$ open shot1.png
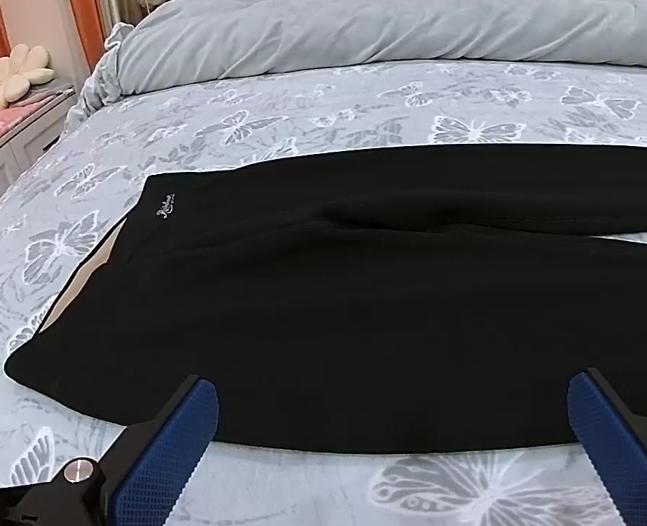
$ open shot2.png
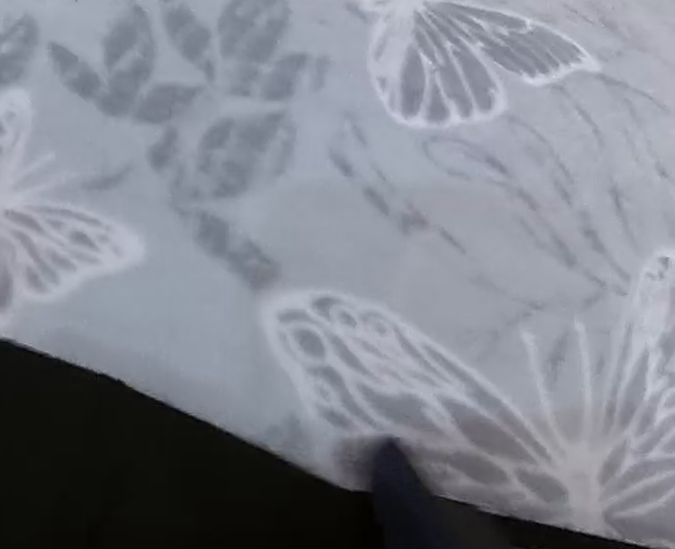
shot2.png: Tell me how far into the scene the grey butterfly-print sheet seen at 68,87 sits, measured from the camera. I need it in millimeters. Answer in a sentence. The camera is separated from the grey butterfly-print sheet seen at 68,87 by 161 mm.
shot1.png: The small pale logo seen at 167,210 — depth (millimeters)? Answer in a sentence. Looking through the camera, the small pale logo seen at 167,210 is about 494 mm away.
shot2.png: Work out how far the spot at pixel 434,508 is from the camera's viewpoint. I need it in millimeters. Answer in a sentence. Along the camera's viewing axis, the spot at pixel 434,508 is 96 mm out.
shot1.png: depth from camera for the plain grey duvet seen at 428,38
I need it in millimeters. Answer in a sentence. The plain grey duvet seen at 428,38 appears at a camera distance of 836 mm.
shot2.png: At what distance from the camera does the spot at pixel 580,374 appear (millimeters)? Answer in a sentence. Looking through the camera, the spot at pixel 580,374 is about 153 mm away.
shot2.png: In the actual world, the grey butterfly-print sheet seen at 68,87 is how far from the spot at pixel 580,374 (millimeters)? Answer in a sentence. The straight-line distance between the grey butterfly-print sheet seen at 68,87 and the spot at pixel 580,374 is 167 mm.
